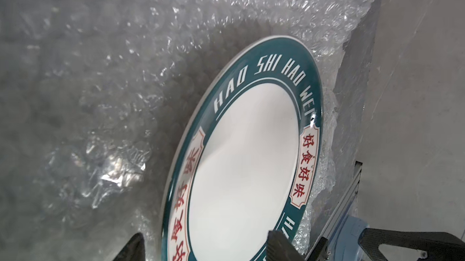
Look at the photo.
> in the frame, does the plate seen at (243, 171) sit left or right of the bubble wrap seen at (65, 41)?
right
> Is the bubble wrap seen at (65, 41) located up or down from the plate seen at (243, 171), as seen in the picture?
up
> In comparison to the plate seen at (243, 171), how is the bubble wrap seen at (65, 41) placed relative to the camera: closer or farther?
closer
